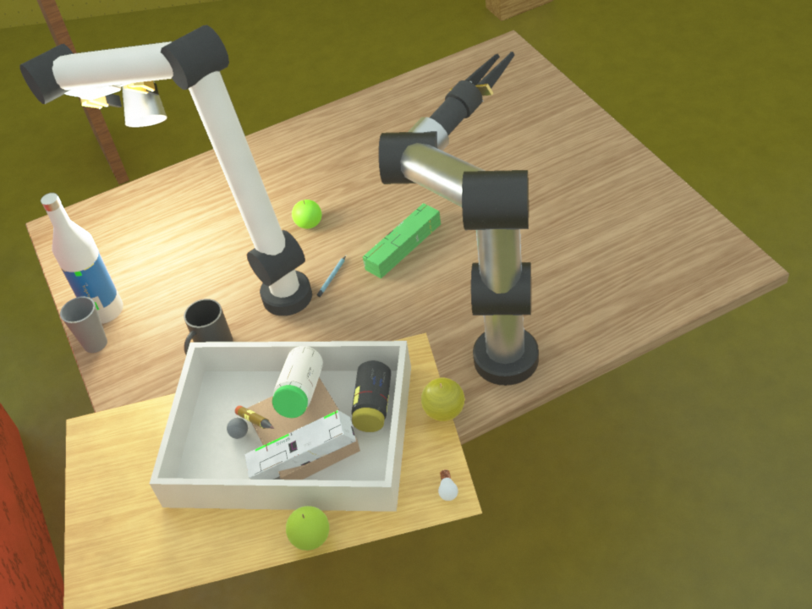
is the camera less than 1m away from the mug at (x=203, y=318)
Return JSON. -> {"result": false}
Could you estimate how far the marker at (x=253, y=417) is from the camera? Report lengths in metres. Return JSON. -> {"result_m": 1.7}
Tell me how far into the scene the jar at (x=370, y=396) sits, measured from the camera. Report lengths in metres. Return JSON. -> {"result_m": 1.7}
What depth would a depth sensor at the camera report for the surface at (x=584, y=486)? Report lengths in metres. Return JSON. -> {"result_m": 2.4}
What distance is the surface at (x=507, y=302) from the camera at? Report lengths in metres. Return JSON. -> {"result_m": 1.7}
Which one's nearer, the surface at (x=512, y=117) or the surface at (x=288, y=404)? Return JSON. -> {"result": "surface at (x=288, y=404)"}
